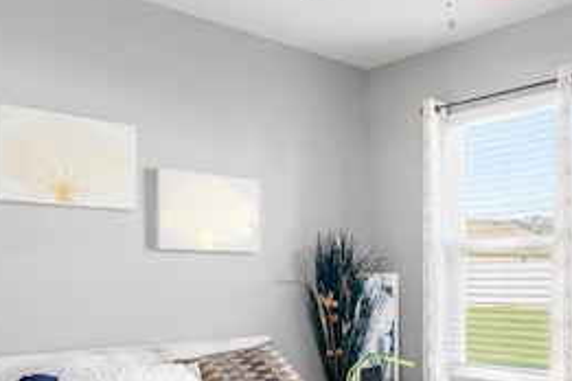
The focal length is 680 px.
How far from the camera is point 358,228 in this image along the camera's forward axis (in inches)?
178

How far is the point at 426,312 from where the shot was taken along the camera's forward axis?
13.2ft

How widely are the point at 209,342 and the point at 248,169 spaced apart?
1.05 meters

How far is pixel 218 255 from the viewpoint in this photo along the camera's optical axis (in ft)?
12.5

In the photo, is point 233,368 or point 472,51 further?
point 472,51

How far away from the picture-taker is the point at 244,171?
3.98 meters

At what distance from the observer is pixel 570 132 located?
3431 millimetres

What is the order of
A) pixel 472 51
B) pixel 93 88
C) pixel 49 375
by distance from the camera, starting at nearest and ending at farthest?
pixel 49 375, pixel 93 88, pixel 472 51

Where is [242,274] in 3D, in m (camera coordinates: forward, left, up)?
(3.89, 0.24, -0.50)

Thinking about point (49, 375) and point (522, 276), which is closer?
point (49, 375)

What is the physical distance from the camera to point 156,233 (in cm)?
354

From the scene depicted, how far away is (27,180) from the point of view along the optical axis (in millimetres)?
3141

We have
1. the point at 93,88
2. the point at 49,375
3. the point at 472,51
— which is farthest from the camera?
the point at 472,51

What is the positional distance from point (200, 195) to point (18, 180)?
94cm

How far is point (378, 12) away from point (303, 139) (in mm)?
922

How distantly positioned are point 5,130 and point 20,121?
0.08m

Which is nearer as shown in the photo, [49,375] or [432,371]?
[49,375]

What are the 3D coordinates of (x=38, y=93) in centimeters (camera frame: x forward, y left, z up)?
(327, 111, 42)

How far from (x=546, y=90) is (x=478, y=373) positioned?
64.4 inches

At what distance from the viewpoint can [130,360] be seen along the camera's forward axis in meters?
3.14

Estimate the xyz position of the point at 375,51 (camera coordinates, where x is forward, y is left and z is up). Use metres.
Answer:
(4.39, -0.58, 0.85)

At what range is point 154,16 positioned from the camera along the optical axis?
3.73m

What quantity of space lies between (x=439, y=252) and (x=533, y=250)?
57cm
